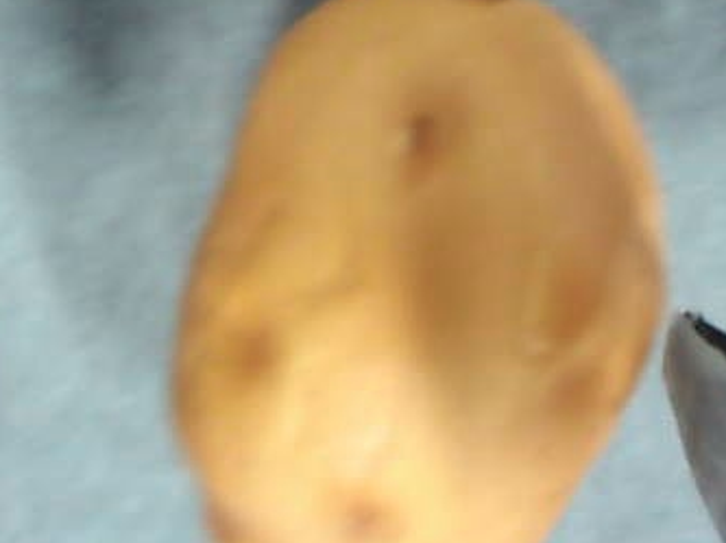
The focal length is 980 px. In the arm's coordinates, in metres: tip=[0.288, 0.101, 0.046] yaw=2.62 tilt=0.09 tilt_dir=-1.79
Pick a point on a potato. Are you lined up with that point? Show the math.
Potato: at (428, 291)
Where the gripper would land: (345, 333)
Gap right in the picture ≈ 0.010 m
Gap up in the picture ≈ 0.011 m
Picture right, in the arm's axes = (cos(yaw), sin(yaw)) = (cos(2.62), sin(2.62)) = (-0.867, 0.498)
Picture up, in the arm's axes = (-sin(yaw), cos(yaw)) = (-0.498, -0.867)
Move = gap right * picture right + gap up * picture up = 0.010 * (-0.867, 0.498) + 0.011 * (-0.498, -0.867) = (-0.014, -0.005) m
New position = tip + move = (0.288, 0.101) + (-0.014, -0.005) = (0.274, 0.096) m
Length of the move = sqrt((-0.014)^2 + (-0.005)^2) = 0.015 m
Lined up (within 0.02 m)? 0.015 < 0.02, so yes
